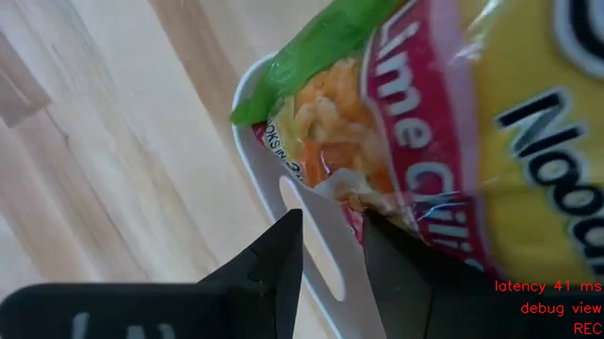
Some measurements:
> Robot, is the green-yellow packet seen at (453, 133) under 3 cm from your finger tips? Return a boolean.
false
